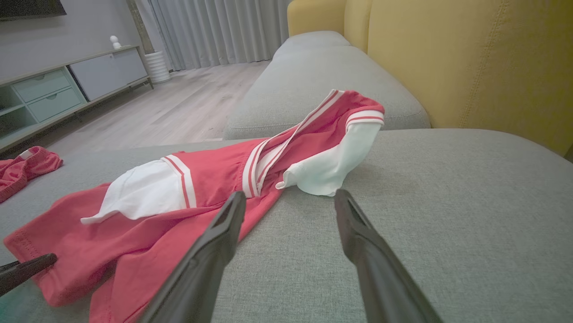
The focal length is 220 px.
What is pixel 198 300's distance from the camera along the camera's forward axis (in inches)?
2.43

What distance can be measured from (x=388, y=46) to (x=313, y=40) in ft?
3.20

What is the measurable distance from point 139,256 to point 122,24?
11.870ft

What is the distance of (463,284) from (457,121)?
18.71 inches

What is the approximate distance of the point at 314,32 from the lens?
2.13 m

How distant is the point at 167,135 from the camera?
1465mm

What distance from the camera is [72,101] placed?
1.77 meters

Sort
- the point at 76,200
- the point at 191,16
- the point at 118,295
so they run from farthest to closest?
1. the point at 191,16
2. the point at 76,200
3. the point at 118,295

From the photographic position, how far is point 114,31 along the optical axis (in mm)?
2481

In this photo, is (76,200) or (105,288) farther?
(76,200)

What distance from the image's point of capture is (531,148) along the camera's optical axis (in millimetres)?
322

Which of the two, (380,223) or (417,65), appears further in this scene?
(417,65)

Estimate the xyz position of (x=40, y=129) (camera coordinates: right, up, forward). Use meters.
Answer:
(-1.843, 0.370, 1.551)

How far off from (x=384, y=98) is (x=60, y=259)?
0.67 metres

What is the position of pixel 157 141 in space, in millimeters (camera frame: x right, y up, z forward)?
(-836, 247, 1411)

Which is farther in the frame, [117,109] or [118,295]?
[117,109]

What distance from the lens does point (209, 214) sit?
0.24 m

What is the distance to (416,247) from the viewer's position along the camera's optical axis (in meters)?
0.20

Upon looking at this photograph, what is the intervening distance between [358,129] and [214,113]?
65.02 inches

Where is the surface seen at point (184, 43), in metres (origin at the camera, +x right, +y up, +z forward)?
(-1.589, 2.106, 3.353)

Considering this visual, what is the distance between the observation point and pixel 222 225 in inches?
3.36

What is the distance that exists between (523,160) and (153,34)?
411.9 cm

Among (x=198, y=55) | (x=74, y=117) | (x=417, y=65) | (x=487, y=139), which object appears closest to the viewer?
(x=487, y=139)
